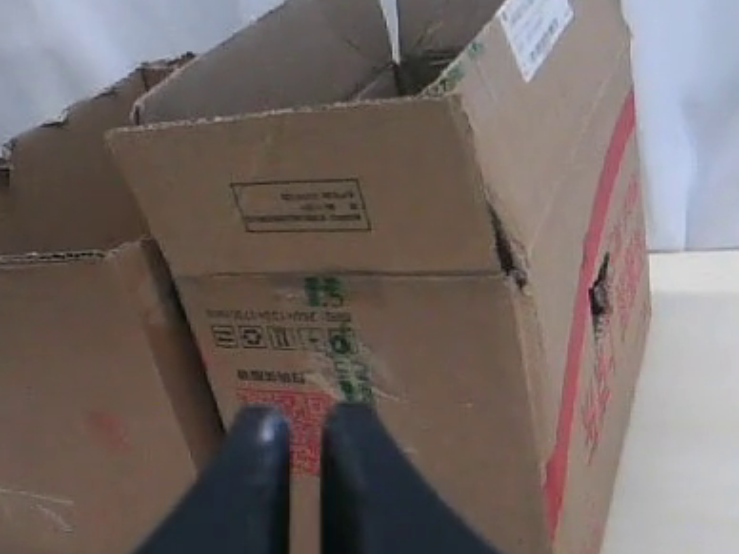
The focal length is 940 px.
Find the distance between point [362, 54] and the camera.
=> Roughly 53.9 centimetres.
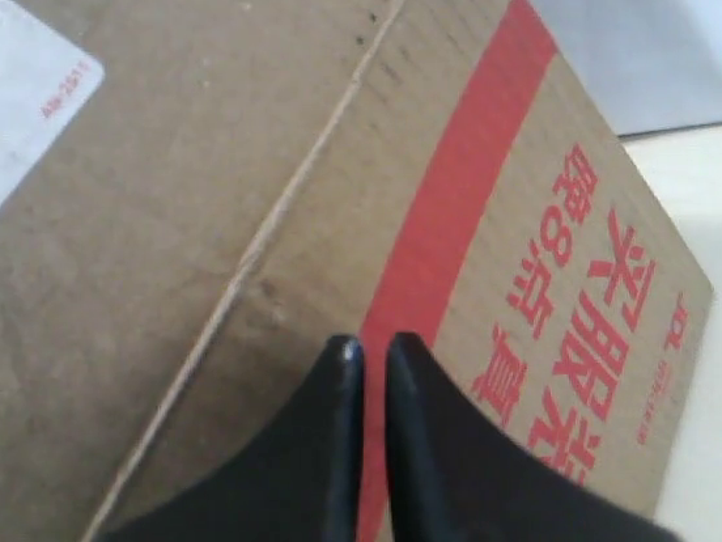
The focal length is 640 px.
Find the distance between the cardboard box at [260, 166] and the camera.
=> Roughly 11.2 centimetres.
